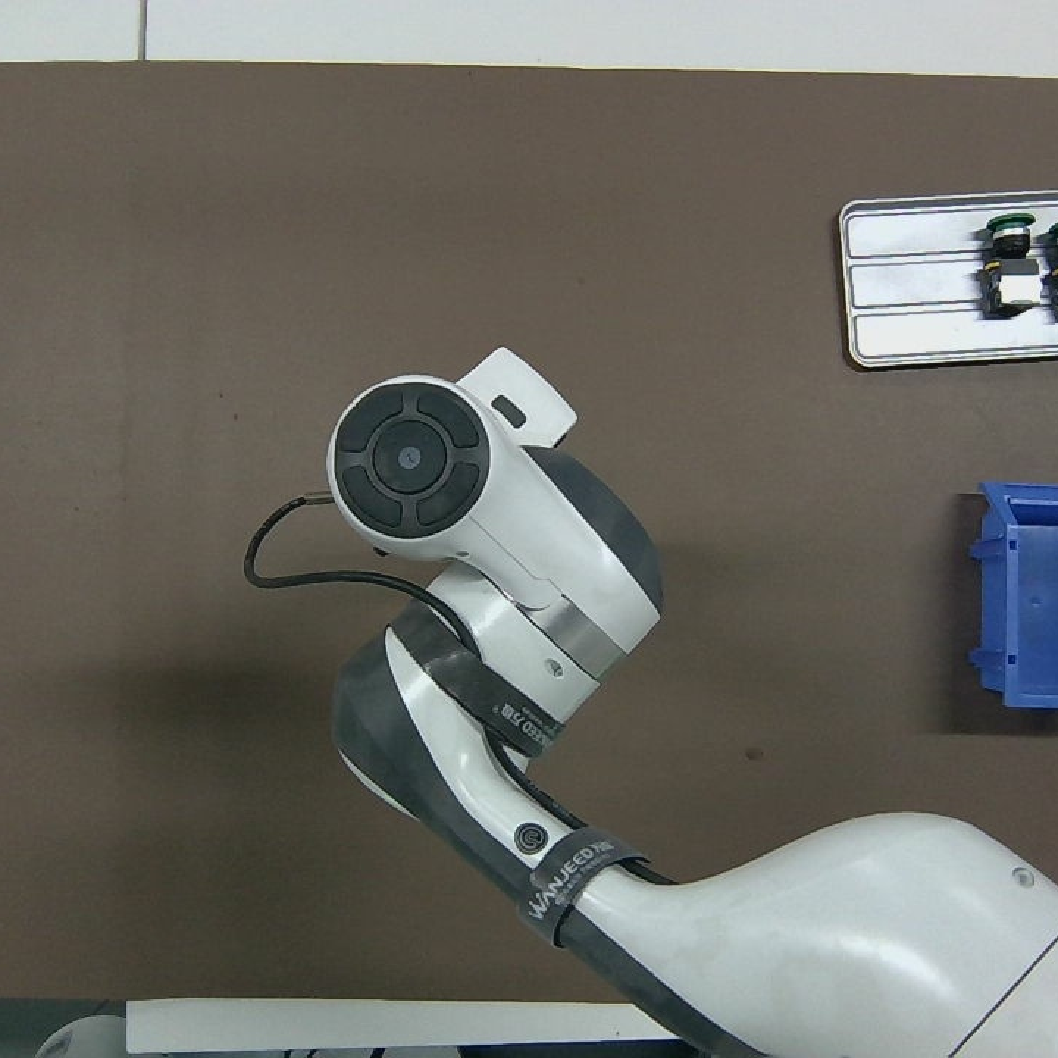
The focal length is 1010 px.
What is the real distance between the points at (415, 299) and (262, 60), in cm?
25.2
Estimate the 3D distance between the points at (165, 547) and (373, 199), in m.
0.349
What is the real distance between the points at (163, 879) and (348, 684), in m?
0.467
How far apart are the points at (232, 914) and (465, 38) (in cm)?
77.2
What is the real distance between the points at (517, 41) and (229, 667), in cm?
59.8
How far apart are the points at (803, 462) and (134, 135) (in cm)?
64.6
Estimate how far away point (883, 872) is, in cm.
36.3
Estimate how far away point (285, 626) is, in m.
0.844
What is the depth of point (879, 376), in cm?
86.8
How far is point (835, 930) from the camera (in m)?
0.359
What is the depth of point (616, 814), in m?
0.836
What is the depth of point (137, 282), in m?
0.870
